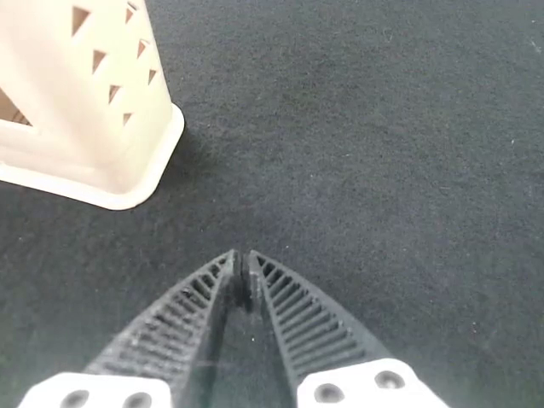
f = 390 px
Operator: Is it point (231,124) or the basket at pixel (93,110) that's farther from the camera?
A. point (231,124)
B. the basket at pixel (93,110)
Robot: A.
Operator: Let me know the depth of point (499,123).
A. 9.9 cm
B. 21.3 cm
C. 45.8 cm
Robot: B.
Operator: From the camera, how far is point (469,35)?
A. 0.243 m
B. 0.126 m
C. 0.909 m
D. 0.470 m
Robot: A.
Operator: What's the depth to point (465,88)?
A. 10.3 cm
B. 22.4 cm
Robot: B.
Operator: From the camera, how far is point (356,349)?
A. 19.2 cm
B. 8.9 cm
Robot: B.
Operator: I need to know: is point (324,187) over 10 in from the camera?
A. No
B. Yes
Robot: A.
